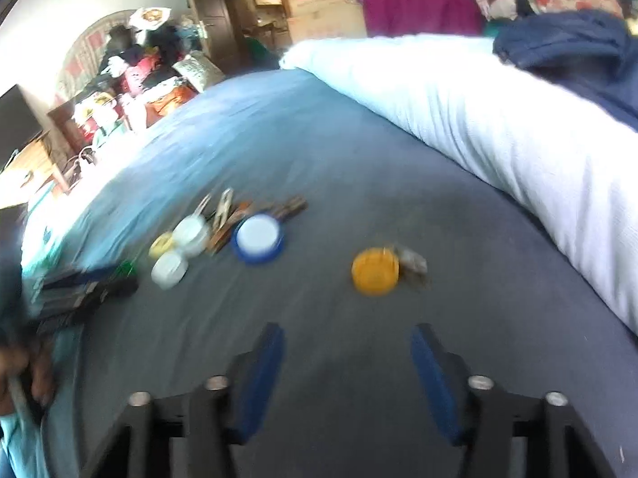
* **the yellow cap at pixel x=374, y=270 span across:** 1.1 in
